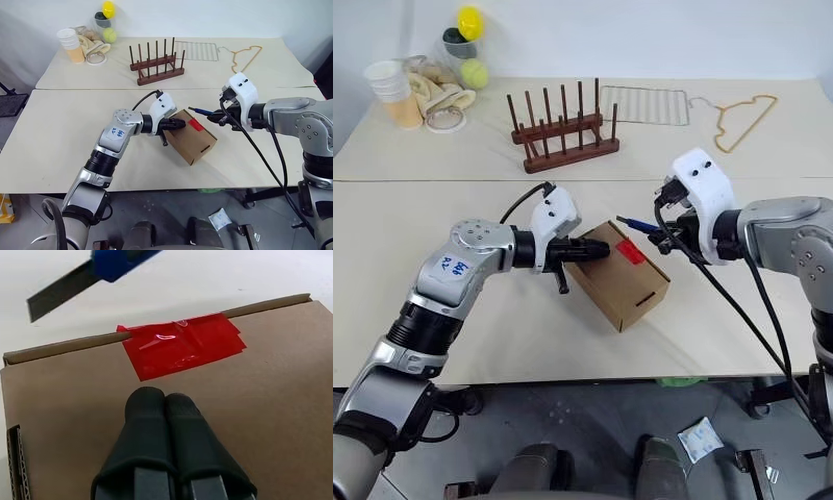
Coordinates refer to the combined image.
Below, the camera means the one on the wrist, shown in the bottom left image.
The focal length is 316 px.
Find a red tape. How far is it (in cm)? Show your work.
Pixel: (181, 343)
Edge pixels: (127, 353), (241, 339)
Size in the image = √((241 - 127)² + (353 - 339)²) = 115 px
True size ≈ 5.2 cm
Distance from the camera = focal length × true size / size in the image = 316 × 5.2 / 115 = 14.3 cm
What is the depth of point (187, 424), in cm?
7.8
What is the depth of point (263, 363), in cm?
13.1
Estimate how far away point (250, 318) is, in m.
0.151
